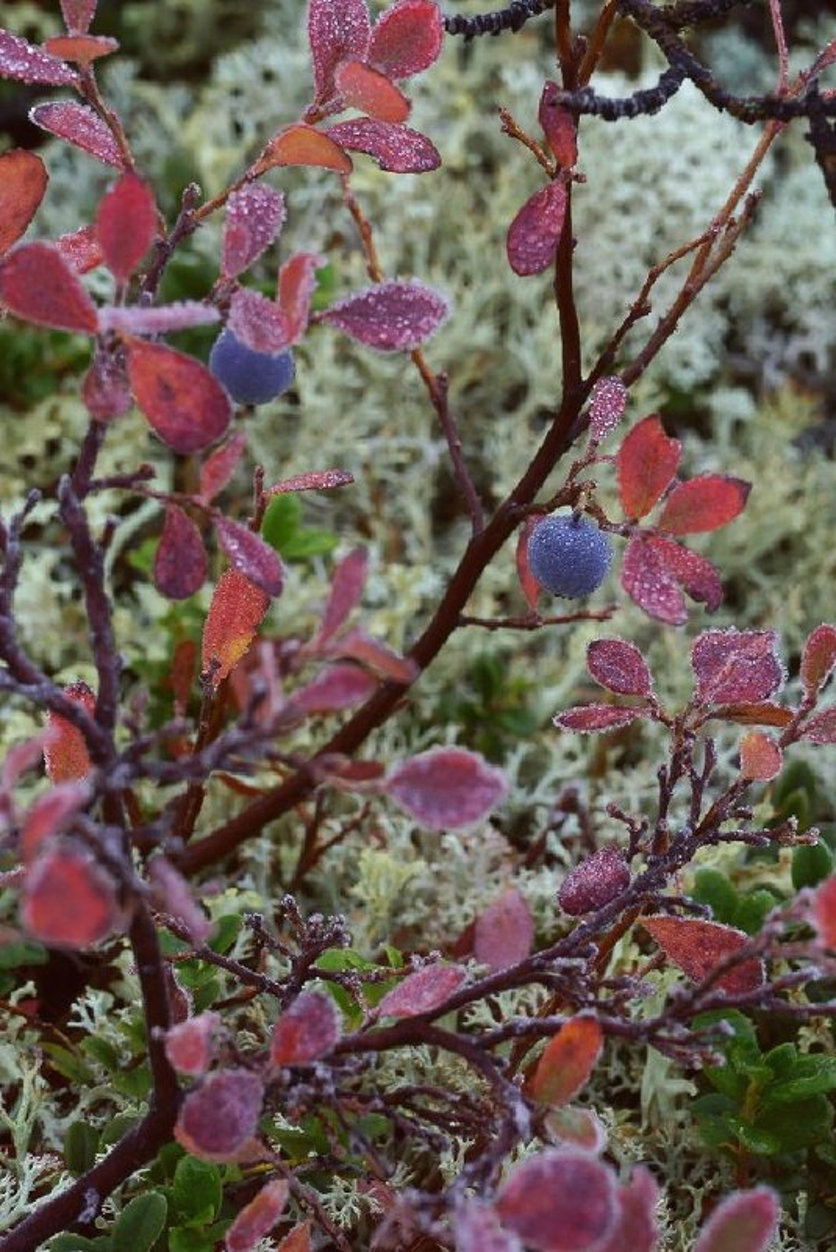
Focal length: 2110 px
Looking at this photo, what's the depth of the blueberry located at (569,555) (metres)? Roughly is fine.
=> roughly 0.24 m
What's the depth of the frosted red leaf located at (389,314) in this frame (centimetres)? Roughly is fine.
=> roughly 21 cm
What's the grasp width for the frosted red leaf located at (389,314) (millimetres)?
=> roughly 7 mm
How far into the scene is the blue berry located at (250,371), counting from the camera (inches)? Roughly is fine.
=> roughly 8 in
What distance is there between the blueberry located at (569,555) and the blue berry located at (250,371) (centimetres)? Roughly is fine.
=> roughly 4 cm
